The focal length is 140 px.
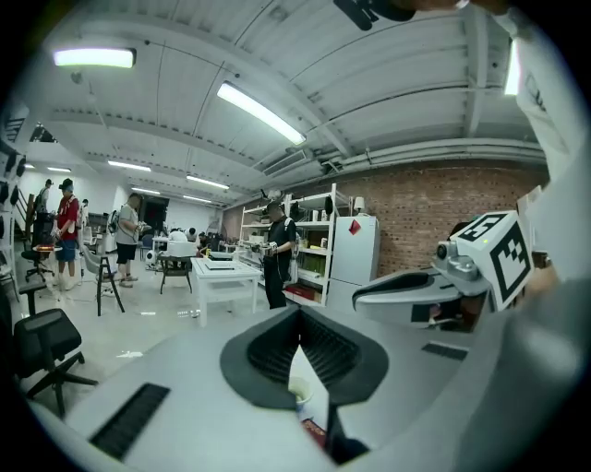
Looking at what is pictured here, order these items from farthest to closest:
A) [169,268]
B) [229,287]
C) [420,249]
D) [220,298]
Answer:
[169,268] → [420,249] → [229,287] → [220,298]

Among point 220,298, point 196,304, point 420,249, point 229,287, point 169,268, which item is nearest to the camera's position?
point 220,298

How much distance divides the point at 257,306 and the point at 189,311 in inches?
40.97

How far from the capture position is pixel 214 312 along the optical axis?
1676 mm

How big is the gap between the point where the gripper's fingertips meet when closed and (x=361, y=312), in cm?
8.0

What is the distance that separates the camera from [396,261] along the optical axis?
175.3 cm

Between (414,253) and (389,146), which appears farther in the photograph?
(389,146)

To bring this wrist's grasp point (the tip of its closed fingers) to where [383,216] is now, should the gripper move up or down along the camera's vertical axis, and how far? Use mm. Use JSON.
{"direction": "up", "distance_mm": 373}

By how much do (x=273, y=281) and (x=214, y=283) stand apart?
697 millimetres

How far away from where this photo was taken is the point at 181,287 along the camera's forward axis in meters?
2.210

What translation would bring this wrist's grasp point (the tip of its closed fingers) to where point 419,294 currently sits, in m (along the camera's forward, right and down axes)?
(-0.010, 0.110, 0.002)

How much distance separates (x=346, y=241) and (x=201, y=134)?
3107 millimetres

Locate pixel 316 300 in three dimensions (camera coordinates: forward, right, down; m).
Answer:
(2.152, 0.345, 1.063)

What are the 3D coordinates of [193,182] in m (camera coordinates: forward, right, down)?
(4.071, -3.573, -1.892)

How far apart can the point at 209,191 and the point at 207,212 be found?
825mm

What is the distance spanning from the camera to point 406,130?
141.1cm

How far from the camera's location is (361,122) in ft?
5.054

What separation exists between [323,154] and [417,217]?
6.300 feet

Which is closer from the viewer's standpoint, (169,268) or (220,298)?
(220,298)

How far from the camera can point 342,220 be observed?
5.861ft

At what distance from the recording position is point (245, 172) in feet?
11.631

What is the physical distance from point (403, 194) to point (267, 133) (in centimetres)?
239.6

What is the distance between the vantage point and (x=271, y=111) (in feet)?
4.027

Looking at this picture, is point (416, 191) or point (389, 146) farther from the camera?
point (389, 146)

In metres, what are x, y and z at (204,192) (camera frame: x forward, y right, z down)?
(4.774, -3.567, -1.755)

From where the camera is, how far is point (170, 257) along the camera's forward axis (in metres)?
1.819

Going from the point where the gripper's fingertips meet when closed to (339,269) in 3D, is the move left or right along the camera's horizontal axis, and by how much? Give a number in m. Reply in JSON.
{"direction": "right", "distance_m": 0.573}
